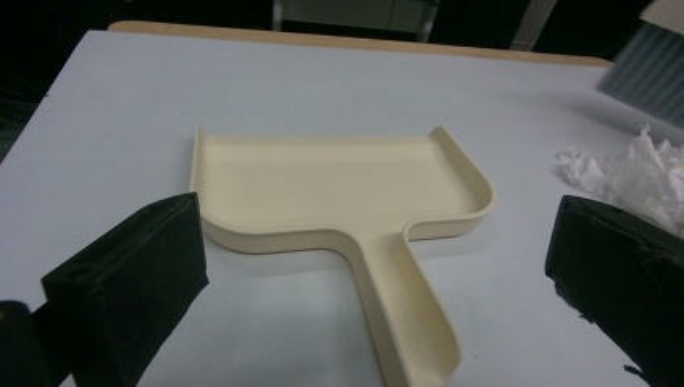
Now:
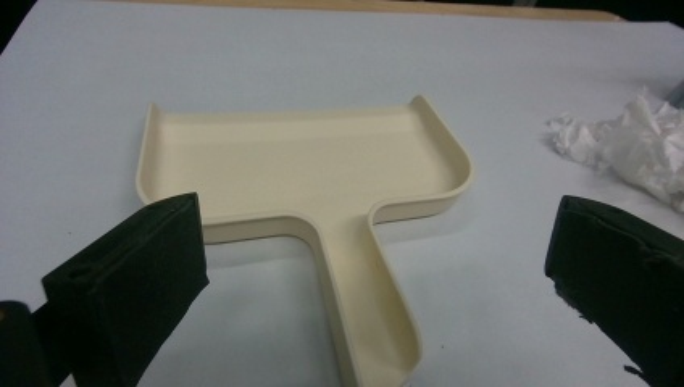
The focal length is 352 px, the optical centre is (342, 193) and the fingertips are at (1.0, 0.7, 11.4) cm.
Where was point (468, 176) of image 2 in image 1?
[491, 200]
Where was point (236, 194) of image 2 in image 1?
[276, 209]
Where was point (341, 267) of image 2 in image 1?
[382, 277]
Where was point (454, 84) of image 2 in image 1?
[468, 118]
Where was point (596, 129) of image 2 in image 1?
[603, 163]
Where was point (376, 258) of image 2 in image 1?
[413, 271]
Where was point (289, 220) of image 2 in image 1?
[329, 233]
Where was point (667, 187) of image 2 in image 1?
[673, 217]
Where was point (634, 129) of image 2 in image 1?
[640, 163]
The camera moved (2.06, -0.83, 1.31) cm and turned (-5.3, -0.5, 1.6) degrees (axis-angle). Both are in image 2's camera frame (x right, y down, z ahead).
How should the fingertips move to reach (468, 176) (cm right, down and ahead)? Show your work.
Match in image 1: (491, 200)
Lens distortion: small
Without the rotation = (491, 200) rotated by (5.3, 0.5, -1.6) degrees = (495, 163)
Disparity in x = 495 - 468 = 27 px
Pixels from centre = 495 - 342 = 153 px
Depth = (focal length * move right - pixels from centre * move ahead) / disparity = (352 * 2.06 - 153 * 1.31) / 27 = (725.12 - 200.43) / 27 = 524.69 / 27 = 19.4 cm
Right of the camera = (x - centre x) * depth / focal length = (468 - 342) * 19.4 / 352 = 6.9 cm
Down from the camera = (y - centre y) * depth / focal length = (176 - 193) * 19.4 / 352 = -0.9 cm
Offset = (right, down, depth) - fingertips = (6.9, -0.9, 19.4) - (1.0, 0.7, 11.4) = (5.9, -1.6, 8.0) cm
Between the fingers? no
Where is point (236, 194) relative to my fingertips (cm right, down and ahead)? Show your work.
Match in image 1: (276, 209)
Lens distortion: small
Without the rotation = (276, 209) rotated by (5.3, 0.5, -1.6) degrees = (279, 178)
Disparity in x = 279 - 236 = 43 px
Pixels from centre = 279 - 342 = -63 px
Depth = (focal length * move right - pixels from centre * move ahead) / disparity = (352 * 2.06 - (-63) * 1.31) / 43 = (725.12 - (-82.53)) / 43 = 807.65 / 43 = 18.8 cm
Right of the camera = (x - centre x) * depth / focal length = (236 - 342) * 18.8 / 352 = -5.7 cm
Down from the camera = (y - centre y) * depth / focal length = (194 - 193) * 18.8 / 352 = 0.1 cm
Offset = (right, down, depth) - fingertips = (-5.7, 0.1, 18.8) - (1.0, 0.7, 11.4) = (-6.7, -0.6, 7.4) cm
Between the fingers? no
